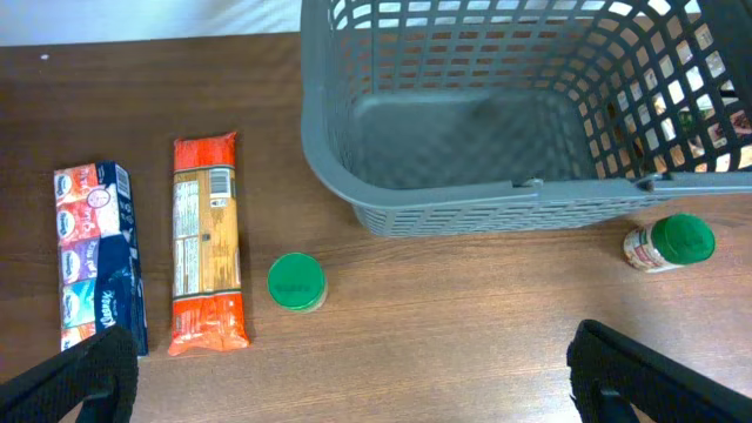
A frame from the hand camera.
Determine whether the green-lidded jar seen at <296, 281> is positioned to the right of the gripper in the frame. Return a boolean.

False

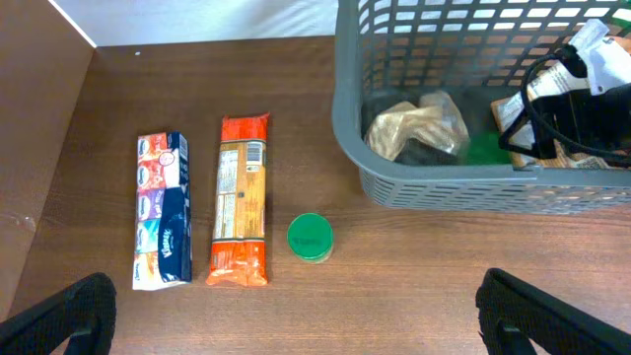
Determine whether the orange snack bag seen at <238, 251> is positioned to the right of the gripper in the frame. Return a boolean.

False

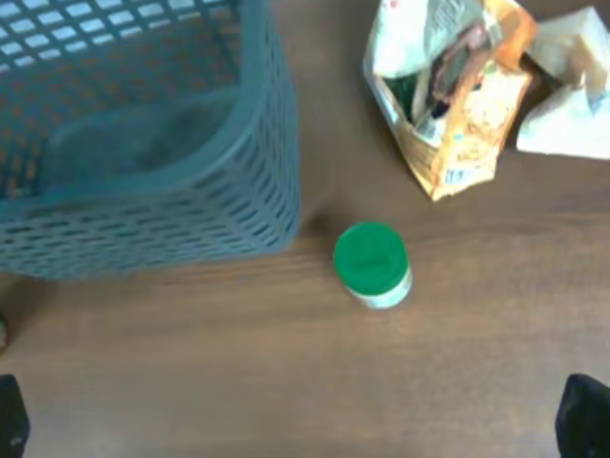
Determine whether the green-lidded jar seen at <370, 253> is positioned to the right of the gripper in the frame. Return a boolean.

True

